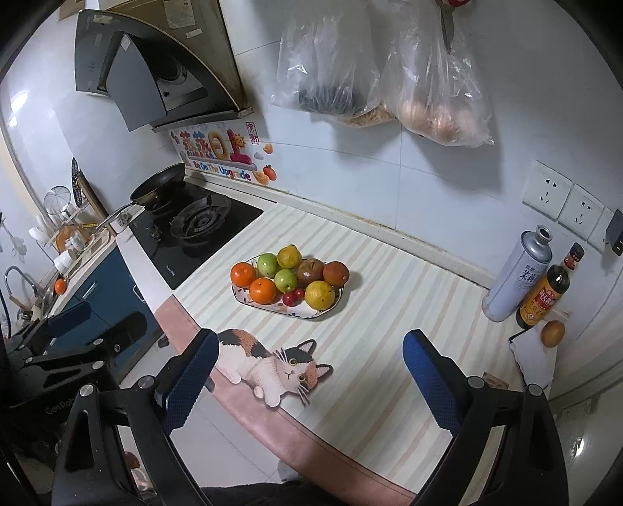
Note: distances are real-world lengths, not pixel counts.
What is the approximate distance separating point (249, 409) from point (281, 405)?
66 millimetres

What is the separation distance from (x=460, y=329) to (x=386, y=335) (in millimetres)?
171

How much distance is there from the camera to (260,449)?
3.033 ft

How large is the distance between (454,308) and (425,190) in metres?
0.27

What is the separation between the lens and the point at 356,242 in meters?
0.65

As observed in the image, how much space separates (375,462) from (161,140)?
157.5 centimetres

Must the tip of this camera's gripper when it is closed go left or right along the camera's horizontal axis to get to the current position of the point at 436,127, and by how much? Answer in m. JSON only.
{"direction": "right", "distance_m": 0.173}

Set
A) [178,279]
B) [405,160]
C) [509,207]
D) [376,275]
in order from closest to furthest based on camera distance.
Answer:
[509,207], [405,160], [376,275], [178,279]

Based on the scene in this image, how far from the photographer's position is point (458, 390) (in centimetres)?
6.6

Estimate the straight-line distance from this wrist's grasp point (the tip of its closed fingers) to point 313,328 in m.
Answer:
0.39

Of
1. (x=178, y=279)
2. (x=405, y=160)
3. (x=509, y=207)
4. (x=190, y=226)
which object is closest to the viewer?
(x=509, y=207)

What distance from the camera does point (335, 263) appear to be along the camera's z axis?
0.51 m

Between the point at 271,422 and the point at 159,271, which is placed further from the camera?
the point at 159,271

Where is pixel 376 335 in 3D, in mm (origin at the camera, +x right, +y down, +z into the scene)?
(137, 146, 471)

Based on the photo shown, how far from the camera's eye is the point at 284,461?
33.0 centimetres

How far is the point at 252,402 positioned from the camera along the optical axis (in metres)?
0.41

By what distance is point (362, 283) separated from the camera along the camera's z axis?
1.837 ft

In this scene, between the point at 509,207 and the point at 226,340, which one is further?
the point at 226,340

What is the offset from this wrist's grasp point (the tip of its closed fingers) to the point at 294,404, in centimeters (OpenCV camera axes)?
(-3.1, 22.8, 27.2)

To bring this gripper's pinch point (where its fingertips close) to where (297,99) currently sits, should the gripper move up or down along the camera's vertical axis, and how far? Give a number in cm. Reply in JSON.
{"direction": "up", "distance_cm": 32.1}

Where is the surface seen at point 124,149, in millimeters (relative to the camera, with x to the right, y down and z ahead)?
(-973, -607, 874)

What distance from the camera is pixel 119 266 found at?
1006 millimetres

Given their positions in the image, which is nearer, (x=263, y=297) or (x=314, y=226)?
(x=263, y=297)

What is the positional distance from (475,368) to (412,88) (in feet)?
1.68

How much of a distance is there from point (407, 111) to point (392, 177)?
0.23 meters

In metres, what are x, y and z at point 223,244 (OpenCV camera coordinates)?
(-0.275, -0.065, 0.732)

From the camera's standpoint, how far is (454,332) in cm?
43.6
